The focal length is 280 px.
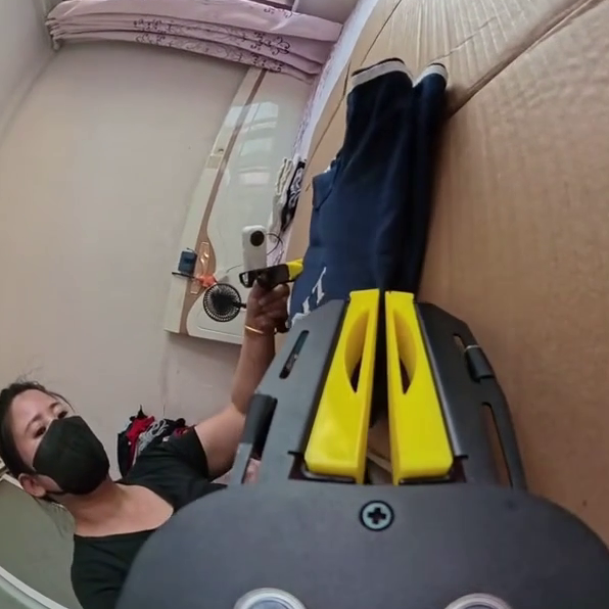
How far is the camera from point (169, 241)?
5485 millimetres

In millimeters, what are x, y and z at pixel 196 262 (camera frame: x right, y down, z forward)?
(-2060, -783, 5307)

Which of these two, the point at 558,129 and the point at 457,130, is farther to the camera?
the point at 457,130

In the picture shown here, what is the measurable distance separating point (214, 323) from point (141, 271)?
191.2cm

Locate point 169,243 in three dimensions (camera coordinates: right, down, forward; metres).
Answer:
(-2.754, -1.182, 5.483)

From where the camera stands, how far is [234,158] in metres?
5.567

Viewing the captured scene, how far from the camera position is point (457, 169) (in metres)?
0.425

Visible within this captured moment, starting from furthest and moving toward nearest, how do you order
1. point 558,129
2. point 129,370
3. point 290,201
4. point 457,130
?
point 129,370, point 290,201, point 457,130, point 558,129

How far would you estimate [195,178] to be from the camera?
557.6 centimetres

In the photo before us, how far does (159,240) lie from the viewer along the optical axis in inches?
214.64

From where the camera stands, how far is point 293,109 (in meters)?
5.815

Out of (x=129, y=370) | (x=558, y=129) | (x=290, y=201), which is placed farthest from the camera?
(x=129, y=370)

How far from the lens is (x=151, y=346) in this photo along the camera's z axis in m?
5.406

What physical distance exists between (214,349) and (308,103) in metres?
5.784

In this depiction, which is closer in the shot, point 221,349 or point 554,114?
point 554,114

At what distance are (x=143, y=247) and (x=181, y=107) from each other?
326.9 centimetres

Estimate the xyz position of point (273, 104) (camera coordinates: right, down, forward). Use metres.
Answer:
(-0.953, -4.548, 5.771)

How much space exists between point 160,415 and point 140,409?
445mm

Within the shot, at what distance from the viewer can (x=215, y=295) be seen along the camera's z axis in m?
4.342

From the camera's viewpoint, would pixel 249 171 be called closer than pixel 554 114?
No

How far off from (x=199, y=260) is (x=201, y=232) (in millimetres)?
545

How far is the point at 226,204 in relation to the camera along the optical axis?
17.917 ft

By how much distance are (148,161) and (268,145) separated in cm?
261.0
